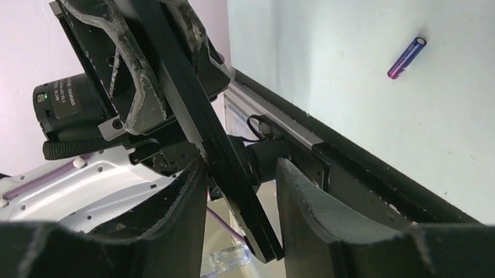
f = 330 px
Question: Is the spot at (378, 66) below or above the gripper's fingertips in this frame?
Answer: Above.

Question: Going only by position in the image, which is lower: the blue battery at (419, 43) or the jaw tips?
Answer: The jaw tips.

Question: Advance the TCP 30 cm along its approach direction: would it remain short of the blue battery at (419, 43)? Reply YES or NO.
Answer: NO.

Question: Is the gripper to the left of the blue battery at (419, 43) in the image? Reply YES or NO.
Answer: YES.

